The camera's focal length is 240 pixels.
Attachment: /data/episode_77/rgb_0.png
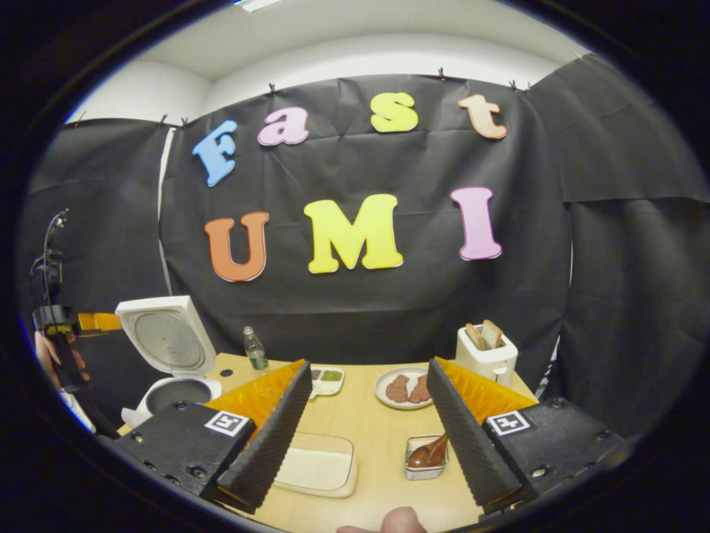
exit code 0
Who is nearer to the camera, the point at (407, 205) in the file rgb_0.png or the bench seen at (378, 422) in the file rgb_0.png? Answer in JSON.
{"result": "bench seen at (378, 422) in the file rgb_0.png"}
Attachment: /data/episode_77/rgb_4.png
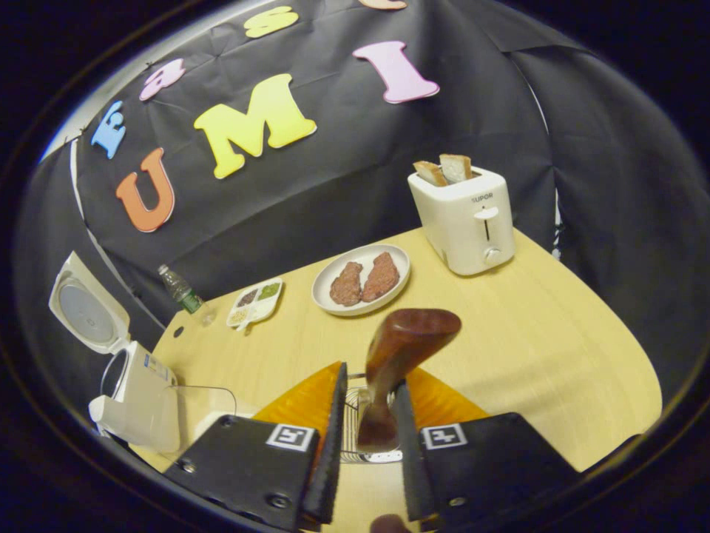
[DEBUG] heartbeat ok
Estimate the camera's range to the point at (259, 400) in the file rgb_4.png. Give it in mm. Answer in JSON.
{"result_mm": 296}
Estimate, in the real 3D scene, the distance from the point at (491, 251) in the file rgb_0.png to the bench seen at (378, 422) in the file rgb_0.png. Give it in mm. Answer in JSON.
{"result_mm": 751}
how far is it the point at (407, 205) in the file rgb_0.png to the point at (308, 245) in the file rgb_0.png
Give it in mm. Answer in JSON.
{"result_mm": 404}
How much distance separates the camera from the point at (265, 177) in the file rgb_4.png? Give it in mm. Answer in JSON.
{"result_mm": 616}
